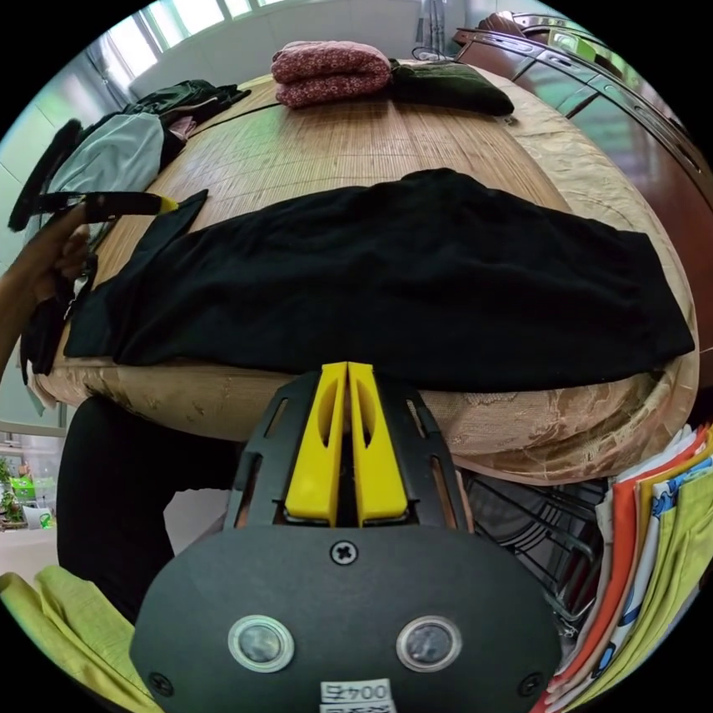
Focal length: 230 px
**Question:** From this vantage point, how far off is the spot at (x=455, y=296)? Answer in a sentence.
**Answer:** The estimated depth of the spot at (x=455, y=296) from the camera is 20.4 centimeters.

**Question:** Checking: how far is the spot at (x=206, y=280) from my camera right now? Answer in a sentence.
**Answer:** The spot at (x=206, y=280) lies at roughly 23.9 centimeters from the camera.

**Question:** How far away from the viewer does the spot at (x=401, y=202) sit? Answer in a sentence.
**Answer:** The camera's distance to the spot at (x=401, y=202) comes out to 24.2 centimeters.

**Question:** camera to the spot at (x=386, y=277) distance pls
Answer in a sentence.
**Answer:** Looking through the camera, the spot at (x=386, y=277) is about 21.5 centimeters away.

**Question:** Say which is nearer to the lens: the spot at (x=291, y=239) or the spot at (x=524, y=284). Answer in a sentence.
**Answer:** Of the spot at (x=291, y=239) and the spot at (x=524, y=284), the lower depth value goes to the spot at (x=524, y=284).

